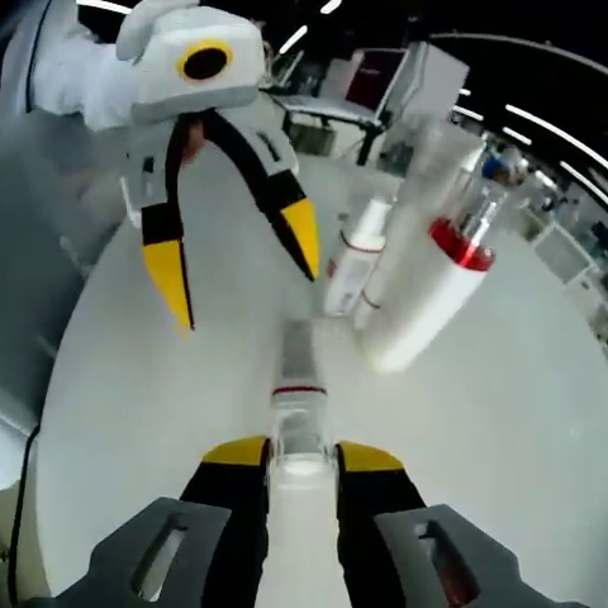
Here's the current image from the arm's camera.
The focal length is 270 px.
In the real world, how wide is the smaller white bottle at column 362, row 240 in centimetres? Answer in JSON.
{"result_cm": 3.0}
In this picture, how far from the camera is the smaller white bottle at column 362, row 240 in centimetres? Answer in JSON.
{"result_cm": 17.6}
